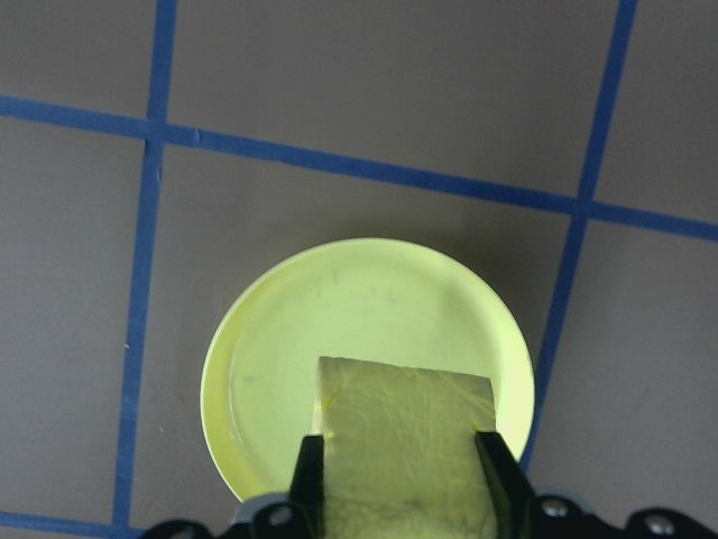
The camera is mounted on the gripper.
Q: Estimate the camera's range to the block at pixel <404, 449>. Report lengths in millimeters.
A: 142
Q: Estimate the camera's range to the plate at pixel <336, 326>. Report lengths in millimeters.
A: 296
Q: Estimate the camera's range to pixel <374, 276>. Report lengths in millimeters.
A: 291
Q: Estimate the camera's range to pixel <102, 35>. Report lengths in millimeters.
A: 261
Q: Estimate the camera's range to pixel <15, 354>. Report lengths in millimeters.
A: 290
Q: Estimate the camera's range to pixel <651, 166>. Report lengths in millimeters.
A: 291
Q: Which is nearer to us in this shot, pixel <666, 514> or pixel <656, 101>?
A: pixel <666, 514>
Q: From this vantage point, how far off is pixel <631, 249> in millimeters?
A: 301
